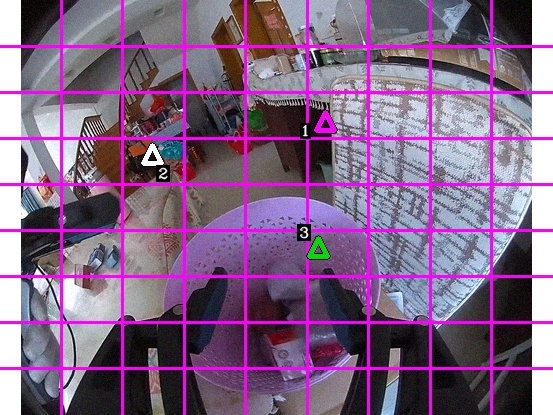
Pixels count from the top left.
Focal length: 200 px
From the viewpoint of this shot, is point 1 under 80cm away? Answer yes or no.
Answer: no
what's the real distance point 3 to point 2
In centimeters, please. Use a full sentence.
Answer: Point 2 lies at a distance from point 3 of about 290.3cm.
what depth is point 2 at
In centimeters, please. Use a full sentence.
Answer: The range from the camera to point 2 is 232.0cm.
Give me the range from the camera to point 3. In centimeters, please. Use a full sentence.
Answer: Point 3 has a depth from the camera of 25.9cm.
